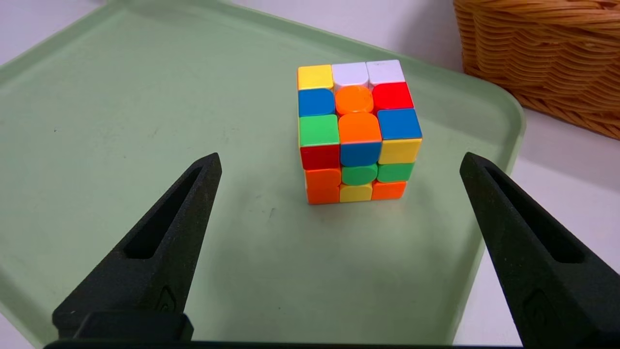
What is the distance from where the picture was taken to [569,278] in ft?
0.22

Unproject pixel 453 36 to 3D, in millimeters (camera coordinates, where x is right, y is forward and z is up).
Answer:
(122, 271, 122)

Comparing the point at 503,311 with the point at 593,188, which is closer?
the point at 503,311

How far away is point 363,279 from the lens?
0.16 m

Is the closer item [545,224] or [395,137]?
[545,224]

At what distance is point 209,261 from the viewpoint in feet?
0.57

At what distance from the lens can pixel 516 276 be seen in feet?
0.27

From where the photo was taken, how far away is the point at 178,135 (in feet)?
0.74

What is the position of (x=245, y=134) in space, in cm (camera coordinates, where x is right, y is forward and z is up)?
(-4.7, 22.2, 3.0)

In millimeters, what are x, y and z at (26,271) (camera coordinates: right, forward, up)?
(-160, 175, -53)

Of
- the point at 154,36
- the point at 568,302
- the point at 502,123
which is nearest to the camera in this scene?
the point at 568,302

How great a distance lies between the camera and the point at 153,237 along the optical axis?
83 mm

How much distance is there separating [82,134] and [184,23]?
0.15m

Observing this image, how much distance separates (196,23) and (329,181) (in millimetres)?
235

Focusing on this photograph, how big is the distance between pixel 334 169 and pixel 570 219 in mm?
139

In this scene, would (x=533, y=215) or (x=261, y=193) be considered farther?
(x=261, y=193)

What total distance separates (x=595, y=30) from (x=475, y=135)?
0.08 meters

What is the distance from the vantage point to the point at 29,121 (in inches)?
9.47

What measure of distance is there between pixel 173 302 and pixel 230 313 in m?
0.09

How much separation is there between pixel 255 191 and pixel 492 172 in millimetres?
132

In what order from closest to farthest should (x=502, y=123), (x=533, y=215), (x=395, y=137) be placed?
(x=533, y=215), (x=395, y=137), (x=502, y=123)

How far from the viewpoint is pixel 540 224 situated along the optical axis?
84 mm

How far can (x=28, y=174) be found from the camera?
0.21m
